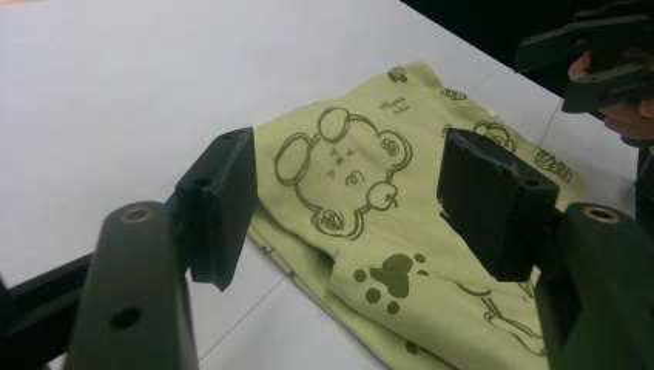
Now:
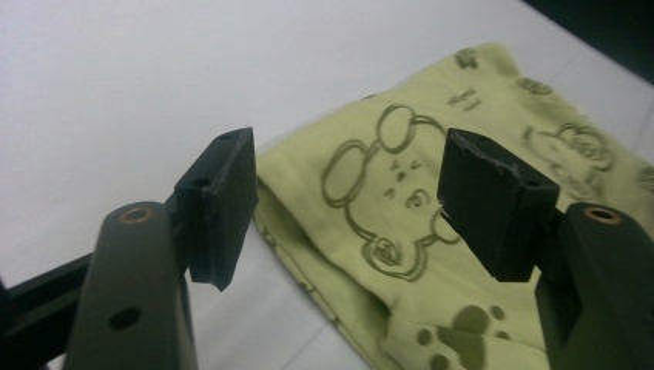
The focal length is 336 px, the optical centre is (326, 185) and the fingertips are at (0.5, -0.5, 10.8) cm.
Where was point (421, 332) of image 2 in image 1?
[358, 271]
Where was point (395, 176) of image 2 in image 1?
[335, 160]
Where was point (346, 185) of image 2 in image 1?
[294, 168]
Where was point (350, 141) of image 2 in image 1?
[296, 133]
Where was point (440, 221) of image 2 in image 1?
[373, 194]
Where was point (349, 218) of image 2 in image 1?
[299, 194]
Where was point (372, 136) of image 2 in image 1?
[314, 130]
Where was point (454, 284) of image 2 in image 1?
[385, 240]
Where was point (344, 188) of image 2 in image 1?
[293, 170]
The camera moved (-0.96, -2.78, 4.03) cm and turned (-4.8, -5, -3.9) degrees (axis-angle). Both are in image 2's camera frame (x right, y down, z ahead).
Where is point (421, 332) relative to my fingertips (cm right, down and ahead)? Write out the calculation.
In image 1: (358, 271)
Lens distortion: small
Without the rotation = (358, 271) rotated by (4.8, 5, 3.9) degrees = (382, 245)
Parallax in y = 245 - 332 = -87 px
Pixels from centre = 245 - 185 = 60 px
Depth = (focal length * move down - pixels from centre * move ahead) / parallax = (336 * (-2.78) - 60 * 4.03) / (-87) = (-934.08 - 241.8) / (-87) = -1175.88 / (-87) = 13.5 cm
Right of the camera = (x - centre x) * depth / focal length = (421 - 326) * 13.5 / 336 = 3.8 cm
Down from the camera = (y - centre y) * depth / focal length = (332 - 185) * 13.5 / 336 = 5.9 cm
Offset = (right, down, depth) - fingertips = (3.8, 5.9, 13.5) - (0.5, -0.5, 10.8) = (3.3, 6.4, 2.7) cm
Between the fingers? no
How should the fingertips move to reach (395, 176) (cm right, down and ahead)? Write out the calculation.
In image 1: (335, 160)
Lens distortion: small
Without the rotation = (335, 160) rotated by (4.8, 5, 3.9) degrees = (367, 133)
Parallax in y = 133 - 176 = -43 px
Pixels from centre = 133 - 185 = -52 px
Depth = (focal length * move down - pixels from centre * move ahead) / parallax = (336 * (-2.78) - (-52) * 4.03) / (-43) = (-934.08 - (-209.56)) / (-43) = -724.52 / (-43) = 16.8 cm
Right of the camera = (x - centre x) * depth / focal length = (395 - 326) * 16.8 / 336 = 3.5 cm
Down from the camera = (y - centre y) * depth / focal length = (176 - 185) * 16.8 / 336 = -0.5 cm
Offset = (right, down, depth) - fingertips = (3.5, -0.5, 16.8) - (0.5, -0.5, 10.8) = (3.0, 0.0, 6.0) cm
Between the fingers? no
